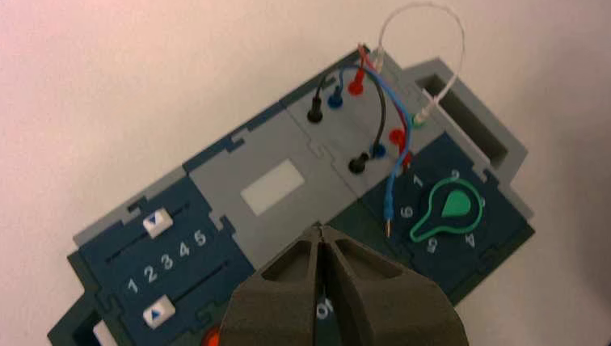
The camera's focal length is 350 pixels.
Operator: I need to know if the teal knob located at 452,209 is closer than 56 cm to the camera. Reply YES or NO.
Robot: YES.
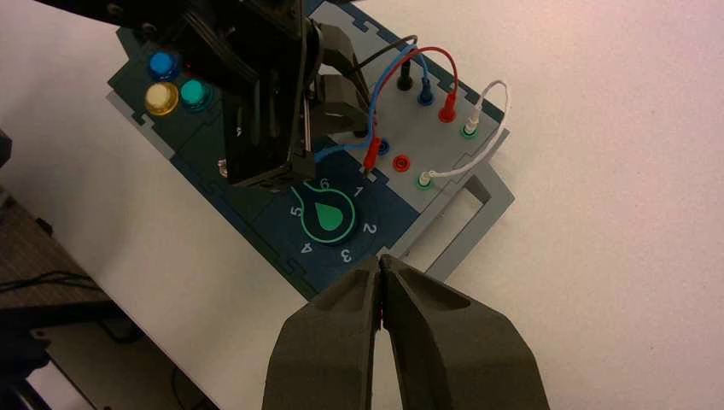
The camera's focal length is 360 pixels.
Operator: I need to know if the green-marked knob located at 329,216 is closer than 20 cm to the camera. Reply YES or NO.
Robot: NO.
